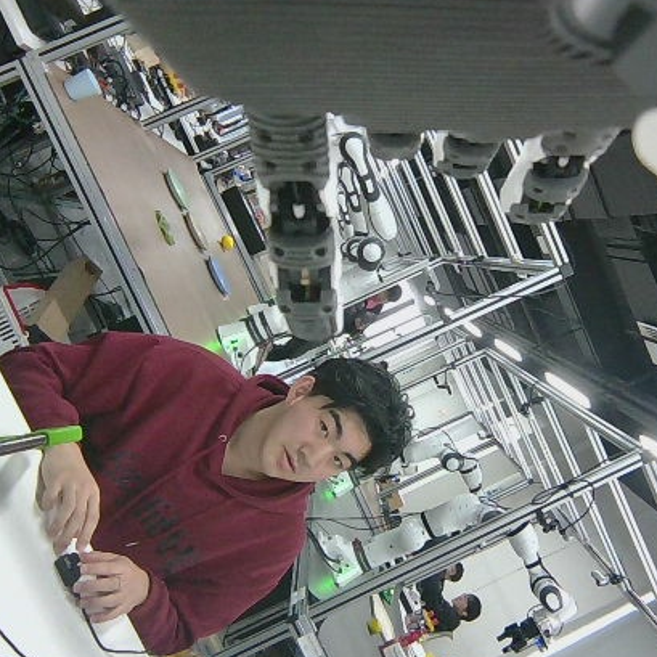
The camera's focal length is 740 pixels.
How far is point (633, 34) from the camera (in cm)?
7.7
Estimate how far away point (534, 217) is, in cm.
23.7
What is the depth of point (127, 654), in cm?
110.8
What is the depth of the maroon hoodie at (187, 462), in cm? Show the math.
Physical size ≈ 55.4 cm
Opposite edges: (120, 333), (258, 597)
Apparent size = √((258 − 120)² + (597 − 333)²) = 298 px
Depth = focal length × physical size / apparent size = 740 × 55.4 / 298 = 137.6 cm
